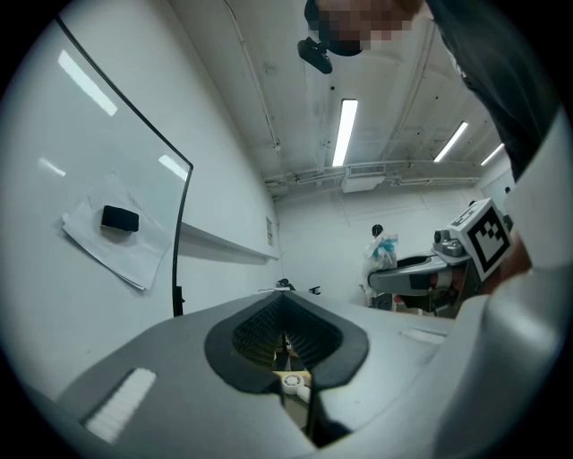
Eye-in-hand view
Give me the depth of the surface at (x=319, y=285). Report lengths in feet.
10 ft.

Give me the depth of the surface at (x=272, y=144). Report lengths in feet.
7 ft.

Give me the depth of the surface at (x=354, y=255). Report lengths in feet.
10 ft.

Give me the depth of the surface at (x=328, y=244). Report lengths in feet.
11 ft.

Give me the depth of the surface at (x=347, y=153). Report lengths in feet.
9 ft.

Give me the depth of the surface at (x=340, y=298). Report lengths in feet.
9 ft.

Check whether the surface at (x=224, y=318) lies at a greater depth than the packet at (x=383, y=251).
No.

